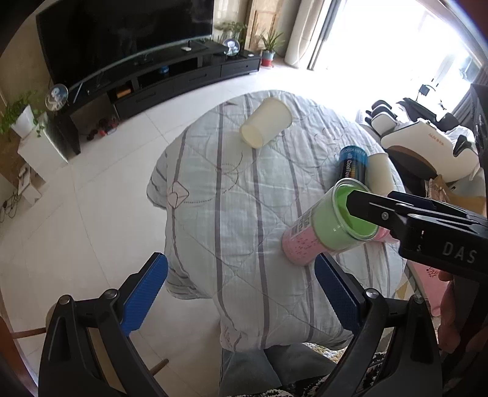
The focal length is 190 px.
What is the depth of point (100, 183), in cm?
102.1
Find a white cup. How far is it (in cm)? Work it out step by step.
Position in the image: (271, 117)
Edge pixels: (253, 111), (277, 135)
Size in pixels = √((277 − 253)² + (135 − 111)²) = 34 px
Physical size ≈ 6.1 cm
Depth = focal length × physical size ÷ size in pixels = 190 × 6.1 ÷ 34 = 34.1 cm
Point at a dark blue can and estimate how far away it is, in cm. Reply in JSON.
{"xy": [353, 159], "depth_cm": 29.9}
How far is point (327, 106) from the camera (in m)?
0.459
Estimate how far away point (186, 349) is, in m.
0.698
